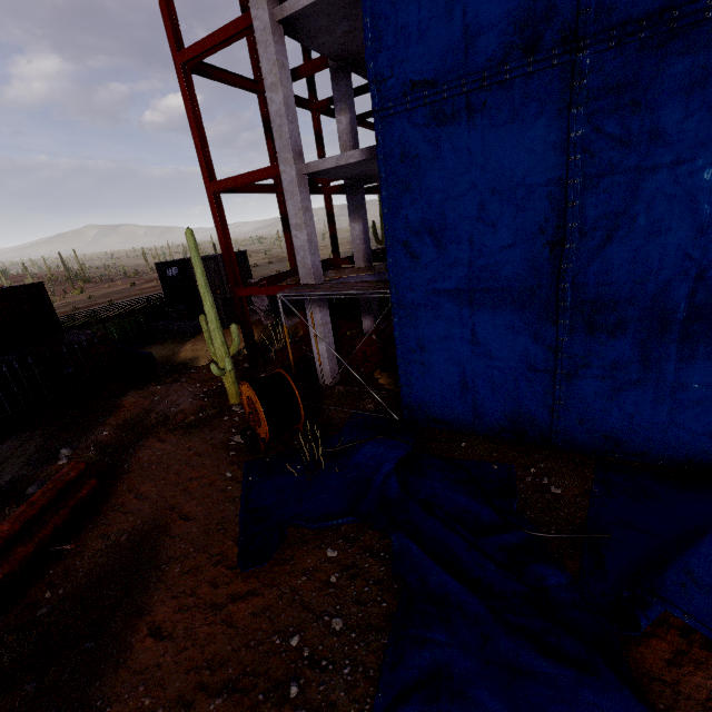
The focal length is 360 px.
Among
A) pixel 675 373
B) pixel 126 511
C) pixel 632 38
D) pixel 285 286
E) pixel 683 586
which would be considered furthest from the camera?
pixel 285 286

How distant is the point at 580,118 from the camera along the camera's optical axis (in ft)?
20.7

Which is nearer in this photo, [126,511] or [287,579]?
[287,579]

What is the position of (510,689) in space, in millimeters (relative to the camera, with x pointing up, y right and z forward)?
(-4172, 1929, 4457)

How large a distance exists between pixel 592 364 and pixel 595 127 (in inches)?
177

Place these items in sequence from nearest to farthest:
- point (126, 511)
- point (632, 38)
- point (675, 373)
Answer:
point (632, 38) → point (675, 373) → point (126, 511)

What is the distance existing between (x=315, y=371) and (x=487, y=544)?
1048cm

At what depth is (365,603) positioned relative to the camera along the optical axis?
5.78m

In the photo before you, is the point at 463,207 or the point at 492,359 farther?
the point at 492,359

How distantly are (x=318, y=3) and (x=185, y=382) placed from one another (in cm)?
1458

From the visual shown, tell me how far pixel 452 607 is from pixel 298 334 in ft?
56.4

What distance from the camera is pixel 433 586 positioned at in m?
5.75

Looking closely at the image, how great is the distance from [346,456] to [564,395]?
5.41 meters

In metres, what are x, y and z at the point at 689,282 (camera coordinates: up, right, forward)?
(1.33, 6.00, 6.41)

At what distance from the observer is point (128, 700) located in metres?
4.97

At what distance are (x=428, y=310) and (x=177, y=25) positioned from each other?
13.2m

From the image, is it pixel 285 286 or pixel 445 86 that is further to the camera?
pixel 285 286

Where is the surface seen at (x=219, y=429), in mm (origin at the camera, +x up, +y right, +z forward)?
(-2461, -4534, 11844)

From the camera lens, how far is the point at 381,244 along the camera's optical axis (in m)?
34.2

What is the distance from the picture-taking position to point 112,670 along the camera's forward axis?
5.36 m

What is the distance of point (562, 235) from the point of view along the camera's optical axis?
279 inches

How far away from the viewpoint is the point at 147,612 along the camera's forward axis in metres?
6.14

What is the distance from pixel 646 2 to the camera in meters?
5.48
